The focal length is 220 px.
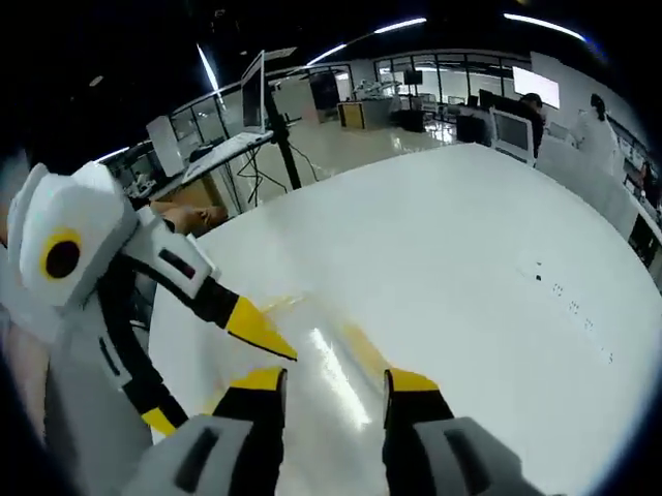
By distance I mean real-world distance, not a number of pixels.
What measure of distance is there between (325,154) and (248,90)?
247.2 cm

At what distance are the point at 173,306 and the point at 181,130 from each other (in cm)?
511.3

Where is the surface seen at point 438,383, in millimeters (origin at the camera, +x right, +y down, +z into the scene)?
(101, 116, 166)

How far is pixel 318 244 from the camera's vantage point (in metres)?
0.346

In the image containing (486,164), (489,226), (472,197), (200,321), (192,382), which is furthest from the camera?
(486,164)

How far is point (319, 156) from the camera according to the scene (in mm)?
2731

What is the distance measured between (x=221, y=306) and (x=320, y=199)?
383 mm

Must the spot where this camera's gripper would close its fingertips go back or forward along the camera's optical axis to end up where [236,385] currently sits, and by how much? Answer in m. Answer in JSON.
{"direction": "back", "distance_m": 0.053}

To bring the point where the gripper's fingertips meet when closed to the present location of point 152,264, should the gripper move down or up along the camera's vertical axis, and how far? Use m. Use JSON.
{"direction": "up", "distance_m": 0.055}

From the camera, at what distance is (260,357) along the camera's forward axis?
0.728 ft

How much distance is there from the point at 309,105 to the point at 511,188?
514.3cm

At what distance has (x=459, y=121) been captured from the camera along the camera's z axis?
2.623 m

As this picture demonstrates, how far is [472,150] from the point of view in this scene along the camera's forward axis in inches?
23.60

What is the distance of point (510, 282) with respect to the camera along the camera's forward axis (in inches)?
8.65

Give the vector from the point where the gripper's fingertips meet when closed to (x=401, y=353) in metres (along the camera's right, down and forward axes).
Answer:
(0.059, 0.037, 0.071)

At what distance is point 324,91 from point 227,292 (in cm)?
537.4

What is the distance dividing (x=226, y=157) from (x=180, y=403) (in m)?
0.523

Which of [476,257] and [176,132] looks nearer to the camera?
[476,257]

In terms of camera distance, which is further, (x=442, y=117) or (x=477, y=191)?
(x=442, y=117)

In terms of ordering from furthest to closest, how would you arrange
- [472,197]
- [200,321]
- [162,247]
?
[472,197], [200,321], [162,247]

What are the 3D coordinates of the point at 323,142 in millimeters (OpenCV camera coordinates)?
(-156, -2081, 3330)

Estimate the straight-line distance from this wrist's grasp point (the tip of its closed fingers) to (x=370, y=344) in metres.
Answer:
0.095

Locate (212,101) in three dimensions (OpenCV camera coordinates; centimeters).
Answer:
(-261.4, -351.9, 320.9)

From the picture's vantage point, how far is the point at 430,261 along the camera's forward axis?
276mm

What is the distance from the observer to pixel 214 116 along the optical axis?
3441 mm

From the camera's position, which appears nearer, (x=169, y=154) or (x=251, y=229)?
(x=251, y=229)

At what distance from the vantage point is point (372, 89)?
3299mm
